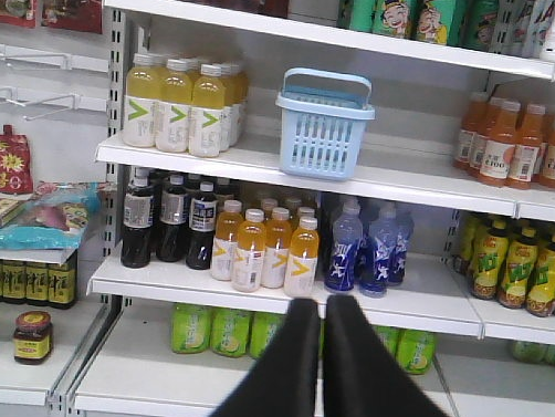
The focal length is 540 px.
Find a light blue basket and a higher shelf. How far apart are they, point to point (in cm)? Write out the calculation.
Light blue basket: pixel (314, 143), depth: about 108.0 cm
Higher shelf: pixel (423, 183), depth: about 121.8 cm
Difference in the image plane: about 25.5 cm
Depth difference = 121.8 - 108.0 = 13.8 cm
Distance = sqrt(difference in the image plane^2 + depth difference^2) = sqrt(25.5^2 + 13.8^2) = 29.0 cm
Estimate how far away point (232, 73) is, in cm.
121.3
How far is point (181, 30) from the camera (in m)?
1.372
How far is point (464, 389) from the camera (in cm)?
142.1
